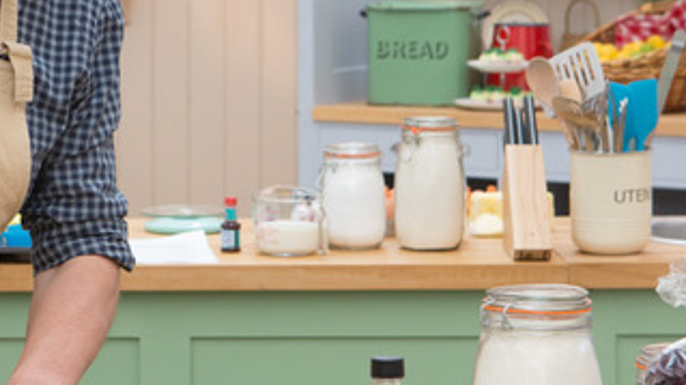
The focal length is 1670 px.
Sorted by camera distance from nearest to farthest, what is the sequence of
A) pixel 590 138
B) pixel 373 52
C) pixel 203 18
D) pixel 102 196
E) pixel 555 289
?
1. pixel 555 289
2. pixel 102 196
3. pixel 590 138
4. pixel 373 52
5. pixel 203 18

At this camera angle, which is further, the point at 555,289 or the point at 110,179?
the point at 110,179

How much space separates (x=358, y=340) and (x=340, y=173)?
1.11 ft

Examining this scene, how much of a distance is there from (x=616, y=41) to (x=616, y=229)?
2567 millimetres

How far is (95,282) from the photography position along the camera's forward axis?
1962mm

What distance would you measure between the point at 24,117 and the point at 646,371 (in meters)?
0.72

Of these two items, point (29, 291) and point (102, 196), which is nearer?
point (102, 196)

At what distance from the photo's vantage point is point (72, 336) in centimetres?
192

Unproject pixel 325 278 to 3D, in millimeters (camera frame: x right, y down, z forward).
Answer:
(-33, 159, 3118)

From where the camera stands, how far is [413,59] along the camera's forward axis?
17.6 feet

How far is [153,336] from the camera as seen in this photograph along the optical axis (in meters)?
3.13

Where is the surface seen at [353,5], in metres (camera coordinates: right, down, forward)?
(0.04, -0.62, 5.55)

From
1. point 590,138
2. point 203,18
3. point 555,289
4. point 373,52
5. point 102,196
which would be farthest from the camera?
point 203,18

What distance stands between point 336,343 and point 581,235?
0.50m

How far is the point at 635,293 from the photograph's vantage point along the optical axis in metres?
3.17

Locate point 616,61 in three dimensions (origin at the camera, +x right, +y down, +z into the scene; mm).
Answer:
(781, -379, 4920)

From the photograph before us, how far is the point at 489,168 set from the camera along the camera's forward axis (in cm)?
519

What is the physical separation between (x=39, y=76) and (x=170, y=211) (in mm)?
1843

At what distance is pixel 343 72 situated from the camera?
550cm

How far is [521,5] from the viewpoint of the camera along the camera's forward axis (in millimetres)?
7034

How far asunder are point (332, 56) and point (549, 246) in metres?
2.38

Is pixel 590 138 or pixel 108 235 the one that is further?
pixel 590 138

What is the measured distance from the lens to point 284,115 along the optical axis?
758 centimetres
